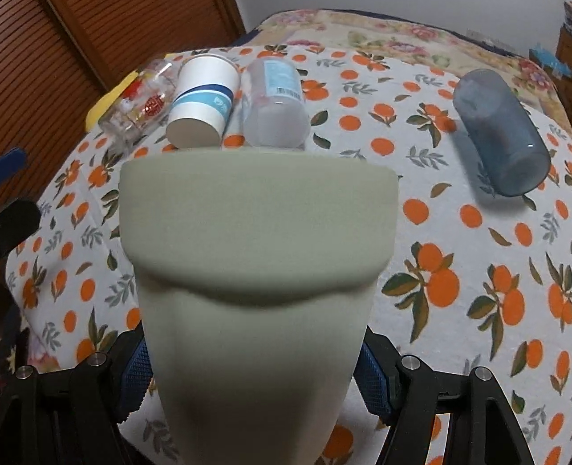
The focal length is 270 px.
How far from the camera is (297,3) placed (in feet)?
5.163

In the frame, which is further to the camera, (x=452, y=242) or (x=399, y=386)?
(x=452, y=242)

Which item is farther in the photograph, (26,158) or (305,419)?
(26,158)

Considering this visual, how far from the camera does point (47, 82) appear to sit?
461mm

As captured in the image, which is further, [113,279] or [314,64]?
[314,64]

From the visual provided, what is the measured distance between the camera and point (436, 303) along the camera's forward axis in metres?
0.155

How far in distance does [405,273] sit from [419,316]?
0.098 ft

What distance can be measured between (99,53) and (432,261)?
941 mm

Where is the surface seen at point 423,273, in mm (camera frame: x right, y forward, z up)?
(93, 165, -27)

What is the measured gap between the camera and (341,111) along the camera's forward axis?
0.247 m

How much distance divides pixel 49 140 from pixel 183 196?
860 millimetres

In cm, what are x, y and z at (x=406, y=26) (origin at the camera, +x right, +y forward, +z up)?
(57.4, 88.1, 90.4)

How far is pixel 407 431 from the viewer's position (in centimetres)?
4.9

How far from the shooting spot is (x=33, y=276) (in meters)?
0.210

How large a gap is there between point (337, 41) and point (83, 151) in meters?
0.944

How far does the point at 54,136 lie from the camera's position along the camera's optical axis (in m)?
0.551

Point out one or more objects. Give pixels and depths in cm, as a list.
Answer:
- pale grey-green cup (256, 276): 5.1 cm
- orange-print cloth (461, 258): 16.5 cm

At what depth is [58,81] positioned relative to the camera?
1.619 ft
